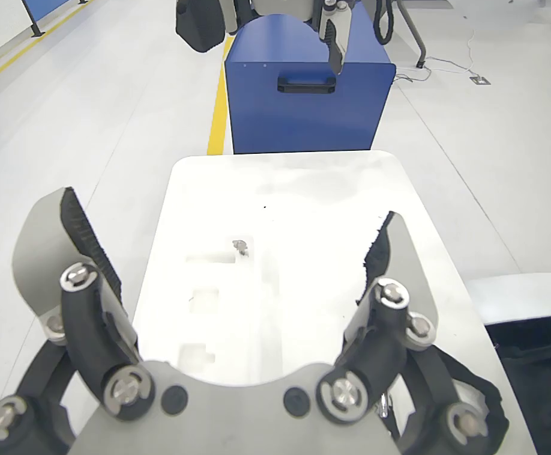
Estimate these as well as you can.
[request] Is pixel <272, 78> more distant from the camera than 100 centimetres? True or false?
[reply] false
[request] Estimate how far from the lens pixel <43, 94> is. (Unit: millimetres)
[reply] approximately 2097 millimetres
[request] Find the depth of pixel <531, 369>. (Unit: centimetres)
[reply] approximately 77.0 centimetres
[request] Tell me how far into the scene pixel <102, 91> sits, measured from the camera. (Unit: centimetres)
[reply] approximately 210.6 centimetres
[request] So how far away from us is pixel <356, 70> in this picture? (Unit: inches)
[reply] approximately 26.3 inches
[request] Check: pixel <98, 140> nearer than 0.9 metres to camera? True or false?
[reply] false
